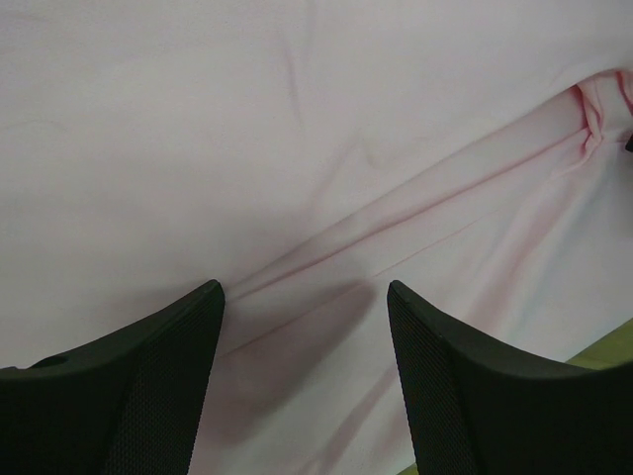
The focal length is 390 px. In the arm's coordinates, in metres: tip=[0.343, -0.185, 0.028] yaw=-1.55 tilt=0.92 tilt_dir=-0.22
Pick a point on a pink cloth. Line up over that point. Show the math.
Pink cloth: at (304, 153)
Where the gripper would land: (293, 287)
Error right in the picture ≈ 0.004 m
Error up in the picture ≈ 0.055 m
Picture right, in the arm's axes = (cos(yaw), sin(yaw)) = (cos(-1.55), sin(-1.55)) = (0.021, -1.000)
Picture up, in the arm's axes = (-sin(yaw), cos(yaw)) = (1.000, 0.021)
Move = error right × picture right + error up × picture up = 0.004 × (0.021, -1.000) + 0.055 × (1.000, 0.021) = (0.055, -0.003) m
Target = tip + move = (0.343, -0.185) + (0.055, -0.003) = (0.398, -0.188) m
Distance to move = √(0.055² + (-0.003)²) = 0.055 m
Lined up before moving (within 0.02 m)? 0.055 ≥ 0.02, so no
